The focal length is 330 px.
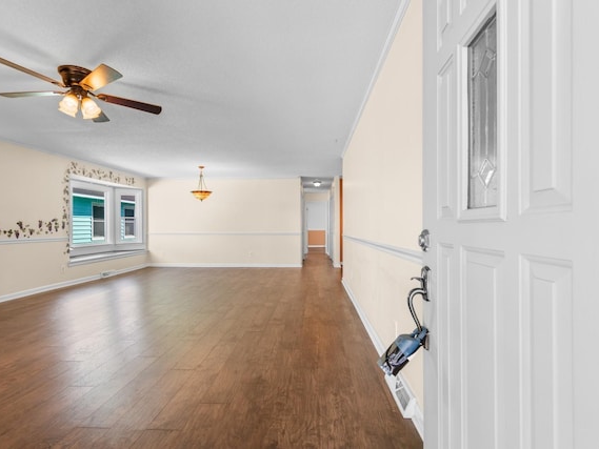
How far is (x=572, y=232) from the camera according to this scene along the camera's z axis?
485mm

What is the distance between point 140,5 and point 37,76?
0.96 meters

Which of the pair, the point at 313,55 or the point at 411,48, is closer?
the point at 411,48

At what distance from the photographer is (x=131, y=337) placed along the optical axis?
3.06 m

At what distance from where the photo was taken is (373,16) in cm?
198

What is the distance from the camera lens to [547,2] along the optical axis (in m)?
0.54

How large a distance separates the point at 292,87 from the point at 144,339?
103 inches

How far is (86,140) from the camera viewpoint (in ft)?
15.6

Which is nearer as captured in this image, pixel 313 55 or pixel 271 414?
pixel 271 414

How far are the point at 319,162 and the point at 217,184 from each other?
314cm

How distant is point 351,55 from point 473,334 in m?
2.21

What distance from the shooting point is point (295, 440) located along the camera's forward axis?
1.60 meters

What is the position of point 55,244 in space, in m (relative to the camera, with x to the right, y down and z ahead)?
(-4.12, 0.34, 5.55)

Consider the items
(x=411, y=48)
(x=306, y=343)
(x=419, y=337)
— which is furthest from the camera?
(x=306, y=343)

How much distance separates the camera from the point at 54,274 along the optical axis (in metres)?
5.50

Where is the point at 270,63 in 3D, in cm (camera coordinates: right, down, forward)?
(-23, -122, 252)

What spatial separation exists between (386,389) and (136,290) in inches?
178

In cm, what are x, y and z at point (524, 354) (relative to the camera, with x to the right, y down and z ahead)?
(40, 23, 60)

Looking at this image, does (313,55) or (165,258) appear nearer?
(313,55)

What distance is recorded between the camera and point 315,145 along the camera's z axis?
511 centimetres

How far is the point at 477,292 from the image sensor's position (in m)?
0.77

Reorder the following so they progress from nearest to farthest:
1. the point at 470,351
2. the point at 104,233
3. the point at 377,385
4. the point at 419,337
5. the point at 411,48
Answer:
the point at 470,351, the point at 419,337, the point at 411,48, the point at 377,385, the point at 104,233

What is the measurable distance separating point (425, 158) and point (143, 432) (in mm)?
1833
